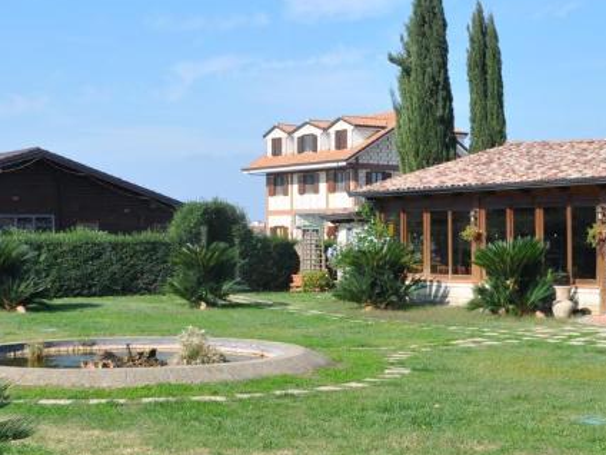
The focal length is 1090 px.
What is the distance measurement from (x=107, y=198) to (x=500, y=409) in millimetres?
29564

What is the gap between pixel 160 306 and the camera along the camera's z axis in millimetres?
25163

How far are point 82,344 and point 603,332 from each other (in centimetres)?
919

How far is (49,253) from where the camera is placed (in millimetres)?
29138

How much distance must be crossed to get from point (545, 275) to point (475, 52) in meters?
23.1

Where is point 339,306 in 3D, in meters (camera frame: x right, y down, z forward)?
(0.85, 1.86, 25.30)

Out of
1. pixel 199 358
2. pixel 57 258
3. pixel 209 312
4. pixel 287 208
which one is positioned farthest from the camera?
pixel 287 208

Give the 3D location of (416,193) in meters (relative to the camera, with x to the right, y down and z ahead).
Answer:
(2.80, -0.81, 26.92)

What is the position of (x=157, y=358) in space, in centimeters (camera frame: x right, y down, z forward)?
(-186, 168, 1379)

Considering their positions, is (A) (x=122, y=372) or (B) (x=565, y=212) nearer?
(A) (x=122, y=372)

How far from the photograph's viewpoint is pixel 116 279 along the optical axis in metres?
30.4

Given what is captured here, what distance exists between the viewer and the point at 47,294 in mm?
25413

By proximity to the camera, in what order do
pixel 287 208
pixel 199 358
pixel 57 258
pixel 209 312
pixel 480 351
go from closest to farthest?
pixel 199 358 < pixel 480 351 < pixel 209 312 < pixel 57 258 < pixel 287 208

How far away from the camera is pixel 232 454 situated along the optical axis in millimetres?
7964

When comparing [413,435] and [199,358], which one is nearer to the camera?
[413,435]

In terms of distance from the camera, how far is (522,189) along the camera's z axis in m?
24.4

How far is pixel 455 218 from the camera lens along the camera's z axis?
87.7 ft

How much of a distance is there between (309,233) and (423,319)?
17548 mm

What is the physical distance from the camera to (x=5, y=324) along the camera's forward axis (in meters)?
20.0

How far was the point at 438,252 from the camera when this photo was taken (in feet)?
90.0

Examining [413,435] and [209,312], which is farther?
[209,312]

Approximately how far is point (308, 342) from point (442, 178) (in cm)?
1148

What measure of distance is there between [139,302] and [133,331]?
8.79 metres
